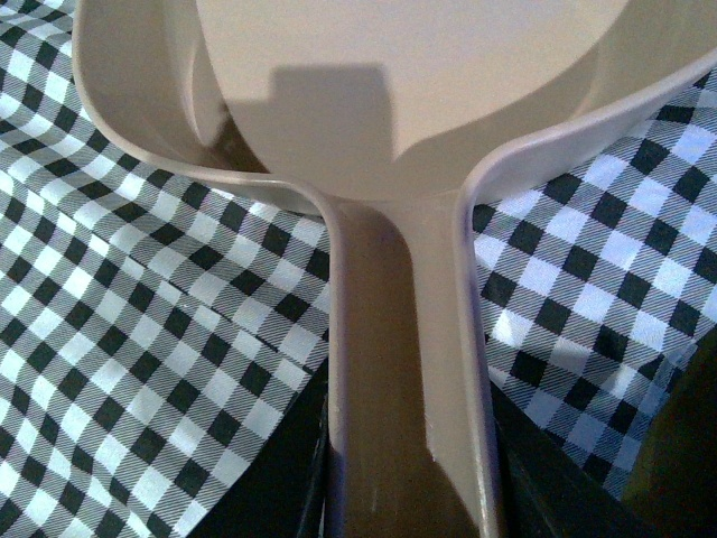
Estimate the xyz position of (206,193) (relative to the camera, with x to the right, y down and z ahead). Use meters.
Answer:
(-0.060, -0.032, 0.177)

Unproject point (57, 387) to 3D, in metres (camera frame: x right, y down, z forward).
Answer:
(-0.114, 0.043, 0.169)

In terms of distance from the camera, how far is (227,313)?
157 mm

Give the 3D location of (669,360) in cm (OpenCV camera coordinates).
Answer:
(10.3, 2.8, 14.6)

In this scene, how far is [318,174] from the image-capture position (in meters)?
0.169

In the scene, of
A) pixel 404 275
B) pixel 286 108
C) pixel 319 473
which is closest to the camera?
pixel 319 473

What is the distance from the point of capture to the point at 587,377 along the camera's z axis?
14.4 centimetres

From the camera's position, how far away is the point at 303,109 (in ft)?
0.586

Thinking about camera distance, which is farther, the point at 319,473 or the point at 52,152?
the point at 52,152

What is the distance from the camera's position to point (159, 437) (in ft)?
0.520

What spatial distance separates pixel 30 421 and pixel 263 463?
0.155 m

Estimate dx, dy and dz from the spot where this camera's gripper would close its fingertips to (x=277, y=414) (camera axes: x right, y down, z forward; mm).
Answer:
(-37, 27, 54)

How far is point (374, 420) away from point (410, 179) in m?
0.098

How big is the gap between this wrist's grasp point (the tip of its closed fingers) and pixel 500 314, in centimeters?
6.3

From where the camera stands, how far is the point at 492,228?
15.4 centimetres

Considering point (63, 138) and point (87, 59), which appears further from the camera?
point (63, 138)

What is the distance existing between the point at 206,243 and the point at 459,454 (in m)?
0.128

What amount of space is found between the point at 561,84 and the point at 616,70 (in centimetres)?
1.7

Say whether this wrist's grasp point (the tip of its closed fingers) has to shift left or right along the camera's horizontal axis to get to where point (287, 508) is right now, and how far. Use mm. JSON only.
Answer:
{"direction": "left", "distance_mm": 19}

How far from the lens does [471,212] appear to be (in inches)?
3.43

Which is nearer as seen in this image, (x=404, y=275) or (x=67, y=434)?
(x=404, y=275)

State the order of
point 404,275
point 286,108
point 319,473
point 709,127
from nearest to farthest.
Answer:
1. point 319,473
2. point 404,275
3. point 709,127
4. point 286,108

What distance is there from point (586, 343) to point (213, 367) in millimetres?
130

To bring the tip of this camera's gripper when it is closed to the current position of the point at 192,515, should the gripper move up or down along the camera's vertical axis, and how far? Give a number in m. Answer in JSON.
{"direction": "down", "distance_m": 0.060}

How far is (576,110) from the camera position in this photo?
0.150 meters

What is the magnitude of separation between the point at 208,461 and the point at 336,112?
137mm

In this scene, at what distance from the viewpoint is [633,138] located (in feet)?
0.483
